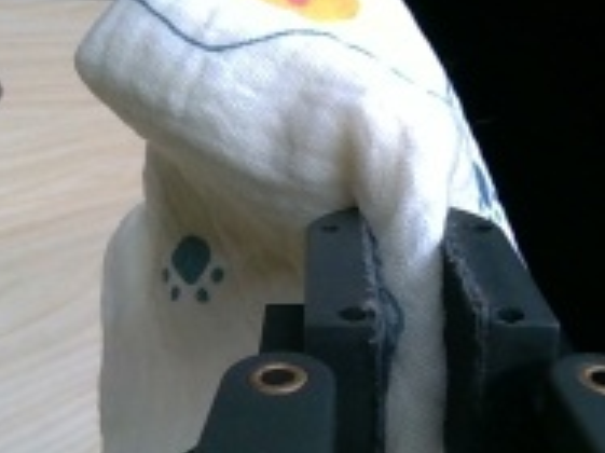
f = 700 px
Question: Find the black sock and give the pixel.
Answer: not visible

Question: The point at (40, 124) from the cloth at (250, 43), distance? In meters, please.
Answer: 0.337 m

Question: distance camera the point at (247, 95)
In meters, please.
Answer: 0.111 m

